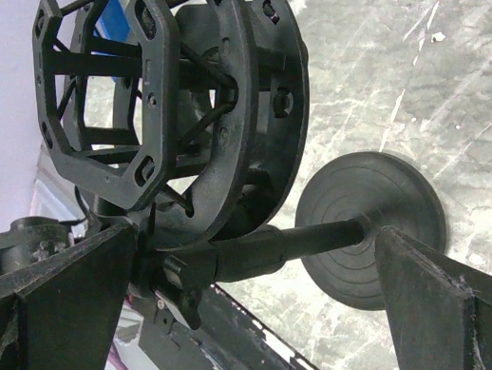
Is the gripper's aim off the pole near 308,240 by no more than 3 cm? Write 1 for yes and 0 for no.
0
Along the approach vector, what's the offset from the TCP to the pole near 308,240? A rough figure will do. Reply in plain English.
To be level with the pole near 308,240, the gripper must still advance 4 cm.
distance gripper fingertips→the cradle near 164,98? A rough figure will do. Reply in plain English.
The distance from the fingertips to the cradle near 164,98 is 7 cm.
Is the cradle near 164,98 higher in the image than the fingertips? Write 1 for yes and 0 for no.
1.
